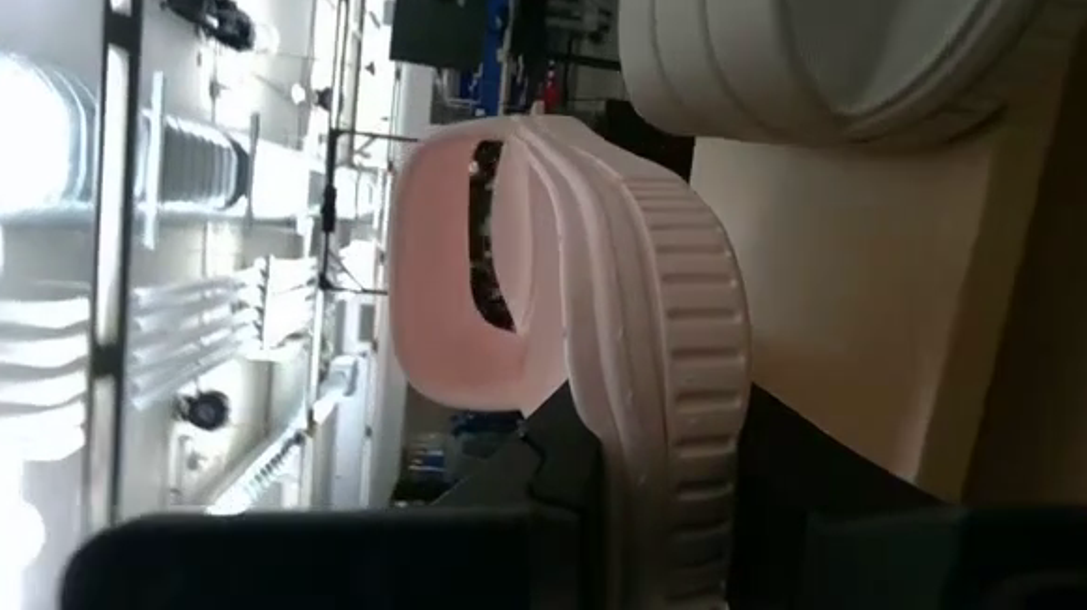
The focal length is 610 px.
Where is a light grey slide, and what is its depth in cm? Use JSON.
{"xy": [807, 40], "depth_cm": 12.9}
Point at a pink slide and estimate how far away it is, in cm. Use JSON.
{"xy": [616, 266], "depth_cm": 7.9}
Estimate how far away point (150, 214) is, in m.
3.13
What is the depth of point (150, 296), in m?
3.37
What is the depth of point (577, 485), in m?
0.06
